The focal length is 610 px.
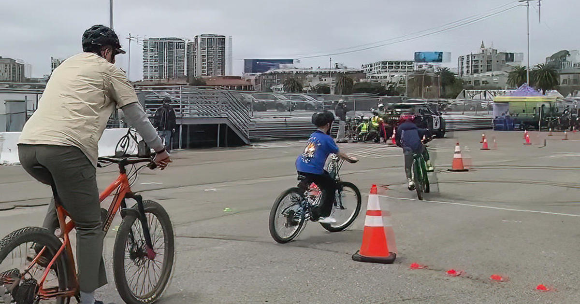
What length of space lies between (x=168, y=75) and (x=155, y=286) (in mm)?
51894

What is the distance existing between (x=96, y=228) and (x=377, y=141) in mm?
24917

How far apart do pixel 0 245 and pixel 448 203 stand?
26.8 ft

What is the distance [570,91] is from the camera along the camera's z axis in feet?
237

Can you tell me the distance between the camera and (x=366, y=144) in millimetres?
27203

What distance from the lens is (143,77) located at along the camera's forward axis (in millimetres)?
53938

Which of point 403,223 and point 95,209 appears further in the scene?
point 403,223

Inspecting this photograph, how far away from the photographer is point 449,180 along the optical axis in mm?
13805

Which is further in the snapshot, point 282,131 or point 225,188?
point 282,131

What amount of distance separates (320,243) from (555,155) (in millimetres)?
16322

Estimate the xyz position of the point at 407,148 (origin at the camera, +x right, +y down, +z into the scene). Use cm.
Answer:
(220, -6, 1151)

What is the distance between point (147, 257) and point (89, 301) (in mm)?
677

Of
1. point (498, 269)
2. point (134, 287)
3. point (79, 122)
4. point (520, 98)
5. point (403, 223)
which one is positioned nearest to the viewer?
point (79, 122)

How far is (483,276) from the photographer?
5.84 meters

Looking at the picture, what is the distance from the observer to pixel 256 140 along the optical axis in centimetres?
2838

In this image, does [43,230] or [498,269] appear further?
[498,269]

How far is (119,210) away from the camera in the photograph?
4457mm

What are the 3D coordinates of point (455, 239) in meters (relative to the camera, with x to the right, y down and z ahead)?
(2.03, 1.07, 7.52)

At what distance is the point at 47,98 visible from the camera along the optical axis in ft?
12.6

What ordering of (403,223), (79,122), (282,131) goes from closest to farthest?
(79,122)
(403,223)
(282,131)

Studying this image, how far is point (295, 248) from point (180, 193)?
5.00 metres

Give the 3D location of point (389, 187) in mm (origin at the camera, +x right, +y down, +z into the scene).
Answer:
(2030, 732, 12469)

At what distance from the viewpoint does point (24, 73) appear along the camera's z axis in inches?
1132
